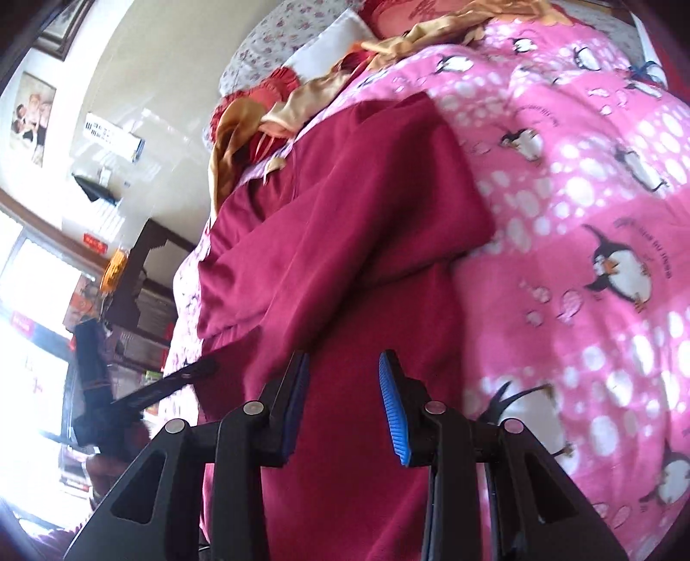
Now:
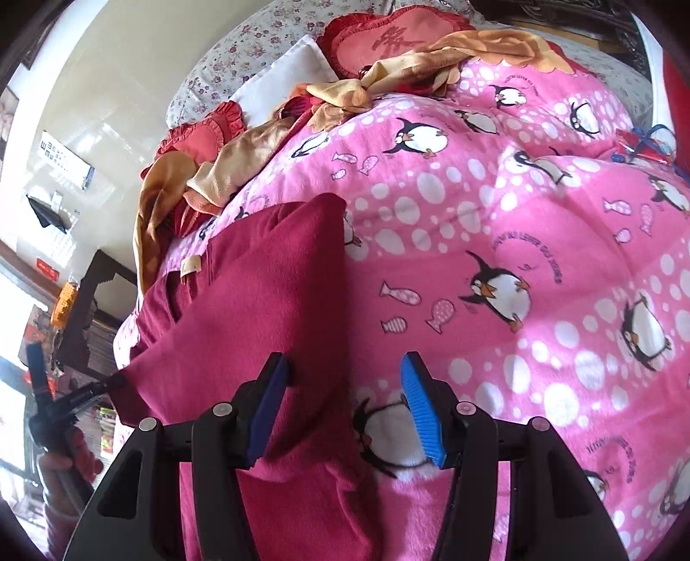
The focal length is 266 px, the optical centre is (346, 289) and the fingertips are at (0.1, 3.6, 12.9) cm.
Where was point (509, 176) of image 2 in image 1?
[517, 79]
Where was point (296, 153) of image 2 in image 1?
[362, 84]
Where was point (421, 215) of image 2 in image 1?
[461, 104]
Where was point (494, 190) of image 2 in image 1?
[508, 89]
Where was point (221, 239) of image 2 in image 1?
[309, 137]
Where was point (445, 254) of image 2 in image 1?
[480, 126]
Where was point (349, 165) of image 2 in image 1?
[406, 83]
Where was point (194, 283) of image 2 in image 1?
[278, 180]
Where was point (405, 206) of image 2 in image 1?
[449, 100]
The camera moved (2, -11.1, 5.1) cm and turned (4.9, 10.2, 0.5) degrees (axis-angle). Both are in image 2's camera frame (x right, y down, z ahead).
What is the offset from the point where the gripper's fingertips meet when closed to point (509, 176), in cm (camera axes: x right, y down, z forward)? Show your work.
Same point in image 1: (517, 79)
Lens distortion: too large to triangulate
Depth ≈ 14.3 cm
Right of the camera ≈ 11.0 cm
Down from the camera ≈ -7.7 cm
Offset = (right, down, depth) − fingertips = (11.0, -7.7, 14.3) − (0.1, 3.6, 12.9) = (10.9, -11.3, 1.4) cm
Would closing now pinch that exact spot? no
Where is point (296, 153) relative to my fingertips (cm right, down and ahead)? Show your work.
Same point in image 1: (362, 84)
Lens distortion: too large to triangulate
Depth ≈ 26.2 cm
Right of the camera ≈ -5.5 cm
Down from the camera ≈ -15.1 cm
Offset = (right, down, depth) − fingertips = (-5.5, -15.1, 26.2) − (0.1, 3.6, 12.9) = (-5.6, -18.7, 13.3) cm
Would closing now pinch that exact spot? no
